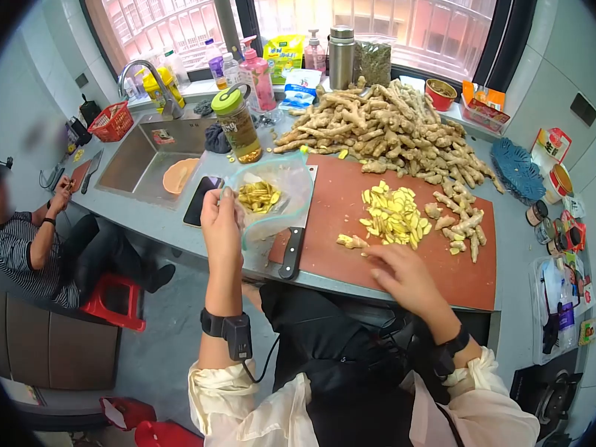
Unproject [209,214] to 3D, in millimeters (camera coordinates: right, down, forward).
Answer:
(-127, -12, 310)

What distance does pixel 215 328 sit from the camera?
0.941ft

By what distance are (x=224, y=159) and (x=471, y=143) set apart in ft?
2.668

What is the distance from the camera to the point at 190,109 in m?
0.796

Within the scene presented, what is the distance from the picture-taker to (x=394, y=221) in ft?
1.501

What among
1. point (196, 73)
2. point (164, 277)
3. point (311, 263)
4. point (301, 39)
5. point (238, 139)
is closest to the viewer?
point (311, 263)

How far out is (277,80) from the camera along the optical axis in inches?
27.43

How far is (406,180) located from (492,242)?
283 mm

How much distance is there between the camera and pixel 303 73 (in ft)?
2.186

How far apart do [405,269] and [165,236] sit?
0.570 metres

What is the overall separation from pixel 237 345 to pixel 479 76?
3.378ft

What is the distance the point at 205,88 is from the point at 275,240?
29.14 inches

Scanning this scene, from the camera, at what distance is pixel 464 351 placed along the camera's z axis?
0.856ft

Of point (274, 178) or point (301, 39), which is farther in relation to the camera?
point (301, 39)

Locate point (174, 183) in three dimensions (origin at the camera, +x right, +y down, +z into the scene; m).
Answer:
(-0.515, -0.161, 0.845)

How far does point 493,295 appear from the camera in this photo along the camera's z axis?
36.4 cm

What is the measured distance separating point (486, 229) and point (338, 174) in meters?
0.415

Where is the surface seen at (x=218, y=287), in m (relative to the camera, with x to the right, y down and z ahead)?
(-0.111, 0.089, 0.297)

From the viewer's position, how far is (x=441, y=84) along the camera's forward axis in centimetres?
57.6

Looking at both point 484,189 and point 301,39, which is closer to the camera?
point 484,189

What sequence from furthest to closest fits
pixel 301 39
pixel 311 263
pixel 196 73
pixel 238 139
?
1. pixel 196 73
2. pixel 301 39
3. pixel 238 139
4. pixel 311 263

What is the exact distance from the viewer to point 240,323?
0.265 m
